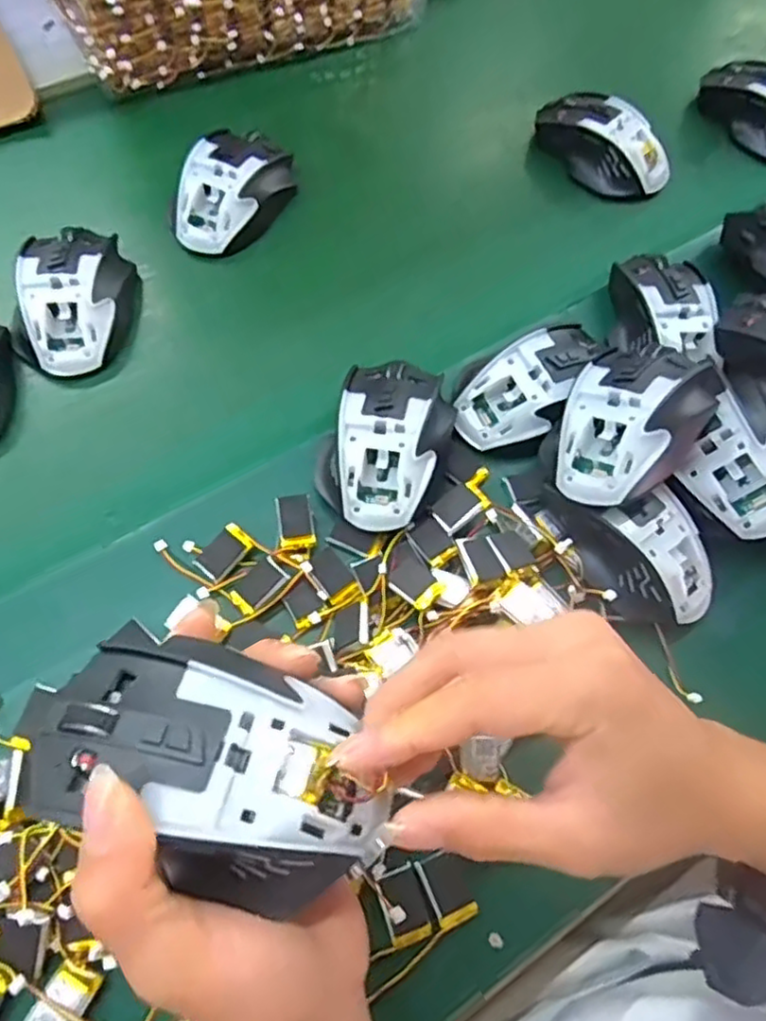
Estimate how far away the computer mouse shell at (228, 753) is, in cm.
21.8
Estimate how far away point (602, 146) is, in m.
0.532
